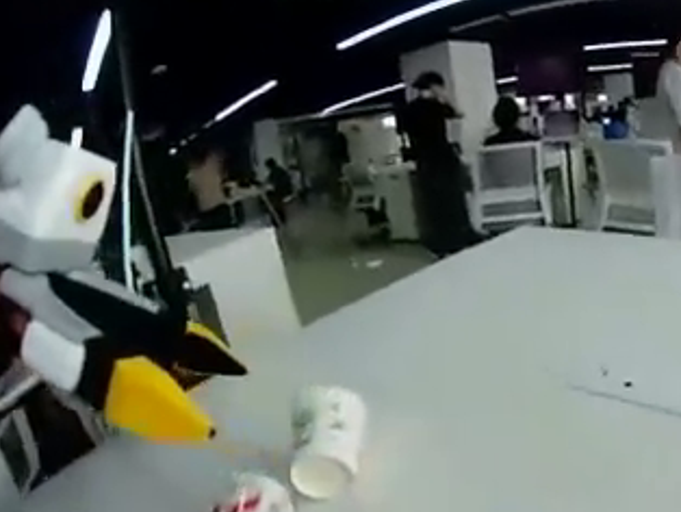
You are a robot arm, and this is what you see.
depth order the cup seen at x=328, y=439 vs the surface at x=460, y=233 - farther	The surface at x=460, y=233
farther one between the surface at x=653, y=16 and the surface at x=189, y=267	The surface at x=653, y=16
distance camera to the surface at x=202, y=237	2.70 m
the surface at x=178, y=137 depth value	5.24 m
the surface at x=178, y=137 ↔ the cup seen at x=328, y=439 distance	5.55 m
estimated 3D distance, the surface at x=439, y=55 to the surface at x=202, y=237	4.21 m
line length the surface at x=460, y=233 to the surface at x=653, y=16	3.66 m
